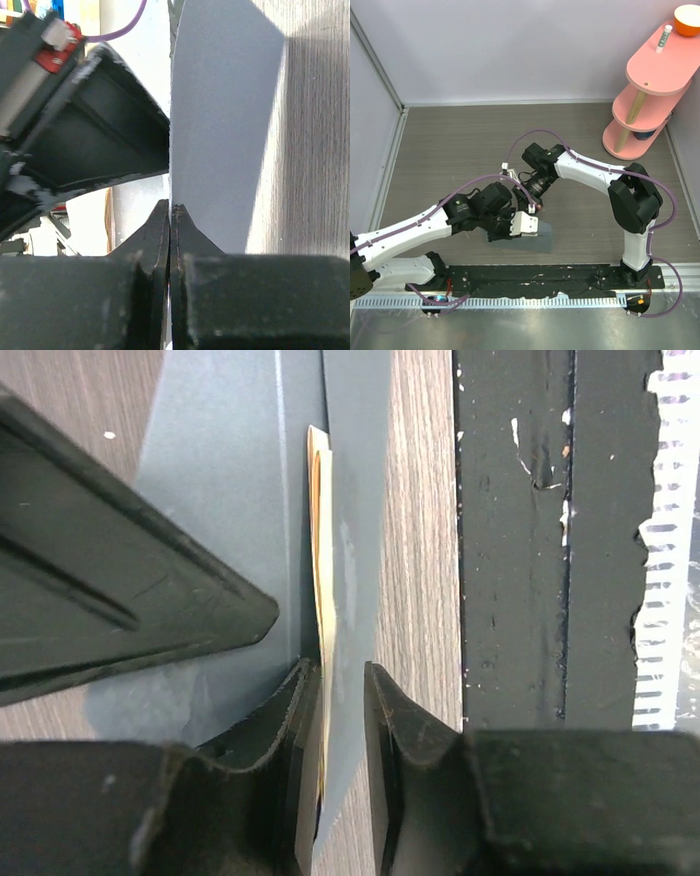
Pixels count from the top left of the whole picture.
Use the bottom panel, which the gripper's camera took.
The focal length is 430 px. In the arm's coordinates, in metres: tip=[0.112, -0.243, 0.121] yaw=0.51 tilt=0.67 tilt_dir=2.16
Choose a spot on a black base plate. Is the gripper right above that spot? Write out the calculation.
Black base plate: at (547, 569)
Where the gripper would land: (354, 608)
Gap right in the picture ~ 0.109 m
Gap up in the picture ~ 0.024 m
Picture right, in the arm's axes = (cos(yaw), sin(yaw)) = (cos(0.51), sin(0.51)) = (0.873, 0.488)
Picture up, in the arm's axes = (-sin(yaw), cos(yaw)) = (-0.488, 0.873)
Move = gap right * picture right + gap up * picture up = 0.109 * (0.873, 0.488) + 0.024 * (-0.488, 0.873) = (0.083, 0.074) m
Goal = tip + move = (0.112, -0.243) + (0.083, 0.074) = (0.195, -0.169) m
Distance to move = sqrt(0.083**2 + 0.074**2) = 0.111 m
Lined up (within 0.02 m)? 0.111 >= 0.02, so no
